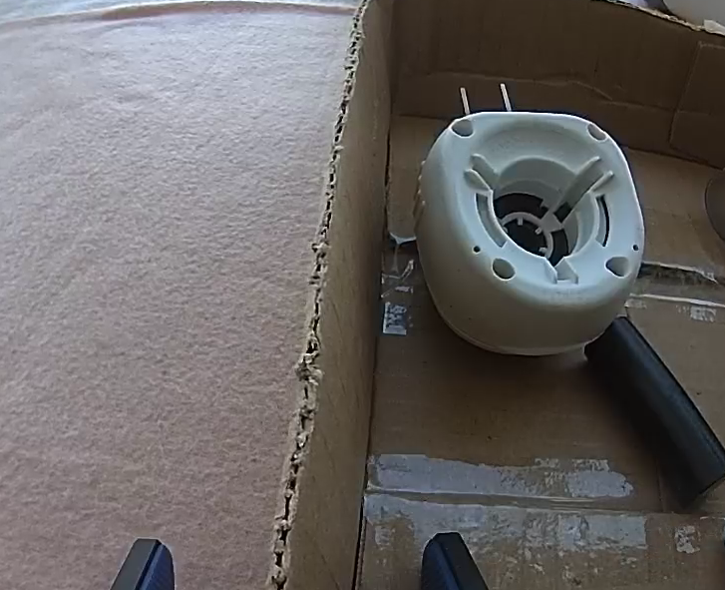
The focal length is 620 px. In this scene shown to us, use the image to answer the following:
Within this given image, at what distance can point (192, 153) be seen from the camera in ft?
0.742

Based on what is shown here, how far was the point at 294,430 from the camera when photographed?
0.080 metres

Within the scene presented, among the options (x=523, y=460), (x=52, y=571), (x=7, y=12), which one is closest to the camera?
(x=52, y=571)

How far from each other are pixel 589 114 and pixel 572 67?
0.022 m

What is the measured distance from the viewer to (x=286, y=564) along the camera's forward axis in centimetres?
6.7

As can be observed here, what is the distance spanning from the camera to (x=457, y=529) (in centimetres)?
12.9

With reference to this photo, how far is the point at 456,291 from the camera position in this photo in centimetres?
13.6

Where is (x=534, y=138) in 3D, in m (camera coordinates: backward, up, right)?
(-0.142, 0.039, 0.042)

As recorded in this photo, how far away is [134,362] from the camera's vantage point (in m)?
0.160

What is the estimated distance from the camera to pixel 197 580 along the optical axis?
121 millimetres

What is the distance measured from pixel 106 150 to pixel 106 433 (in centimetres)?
13.3

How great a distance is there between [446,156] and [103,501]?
0.114 metres

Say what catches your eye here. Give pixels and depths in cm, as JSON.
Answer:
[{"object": "open brown cardboard box", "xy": [310, 369], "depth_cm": 8.7}]

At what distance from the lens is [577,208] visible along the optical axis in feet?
0.471

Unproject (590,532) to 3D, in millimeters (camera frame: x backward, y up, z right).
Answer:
(-129, -53, 55)

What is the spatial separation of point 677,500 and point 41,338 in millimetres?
182

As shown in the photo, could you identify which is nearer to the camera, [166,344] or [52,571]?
[52,571]
